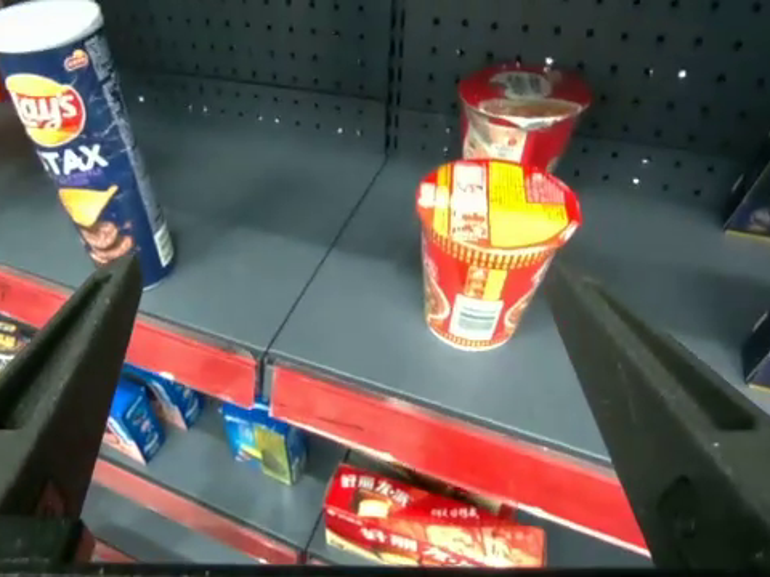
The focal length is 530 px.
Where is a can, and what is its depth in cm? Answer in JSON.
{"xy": [53, 61], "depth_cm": 30.9}
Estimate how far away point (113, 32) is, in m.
0.625
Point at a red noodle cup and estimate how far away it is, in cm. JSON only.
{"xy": [525, 101], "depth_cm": 43.2}
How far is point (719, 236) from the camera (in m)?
0.456
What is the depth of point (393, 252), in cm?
46.1
